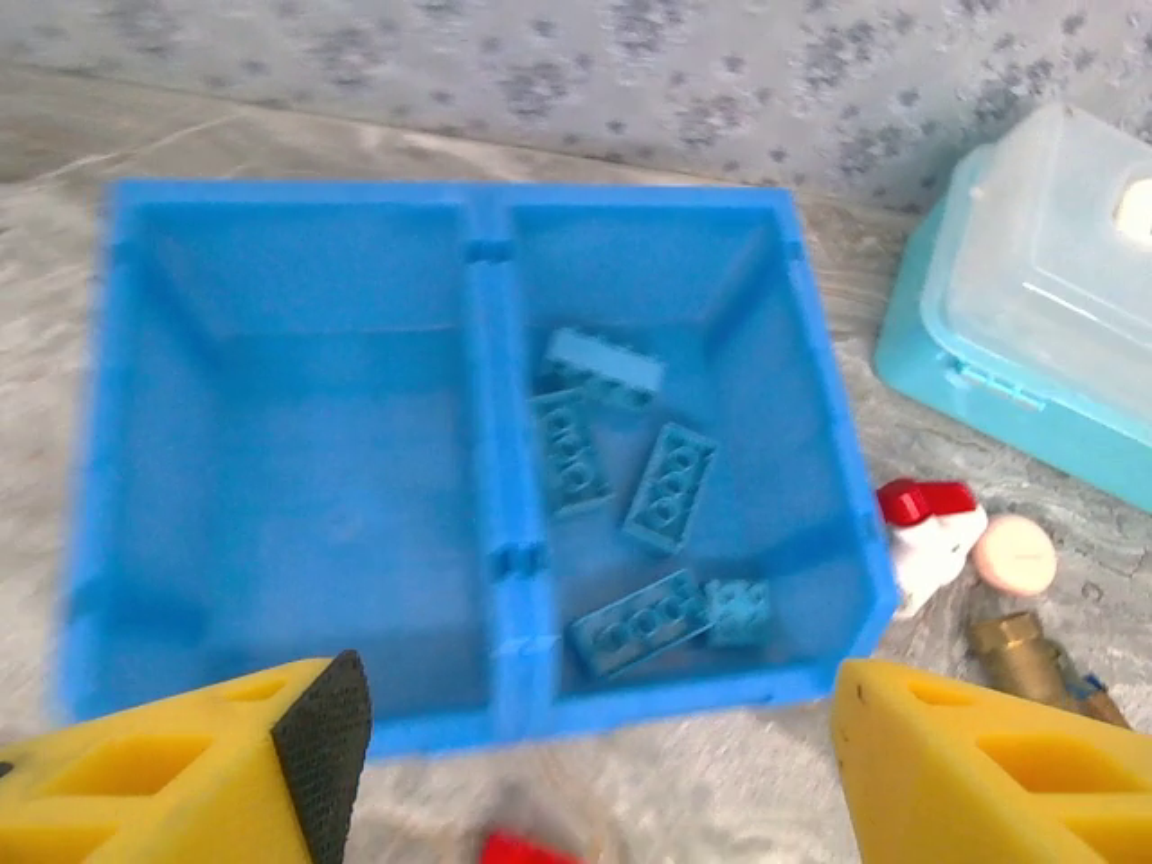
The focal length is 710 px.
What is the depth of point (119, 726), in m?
0.070
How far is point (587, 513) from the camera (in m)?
0.385
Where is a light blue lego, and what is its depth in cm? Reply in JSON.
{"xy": [657, 616], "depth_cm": 35.2}
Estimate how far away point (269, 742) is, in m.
0.069
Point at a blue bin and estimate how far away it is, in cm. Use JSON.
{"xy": [310, 485], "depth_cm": 36.5}
